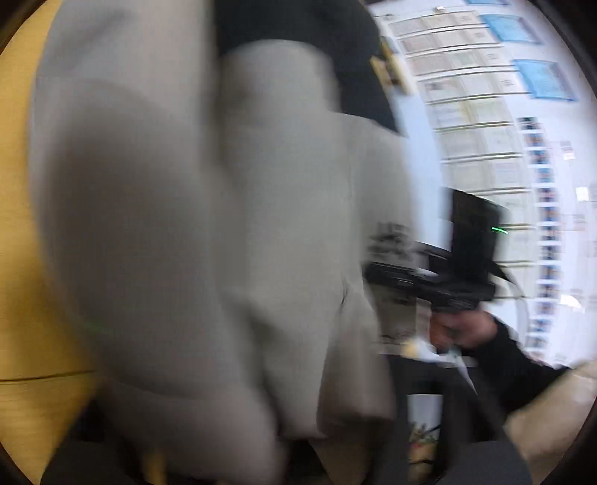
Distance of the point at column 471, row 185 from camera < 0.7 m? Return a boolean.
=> False
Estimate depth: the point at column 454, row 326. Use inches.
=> 6.7 in.
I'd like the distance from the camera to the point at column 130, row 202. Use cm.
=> 5.1 cm.
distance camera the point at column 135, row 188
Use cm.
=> 5.2 cm.
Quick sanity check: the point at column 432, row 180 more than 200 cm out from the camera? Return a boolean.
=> False
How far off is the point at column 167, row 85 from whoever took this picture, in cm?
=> 5.4 cm.
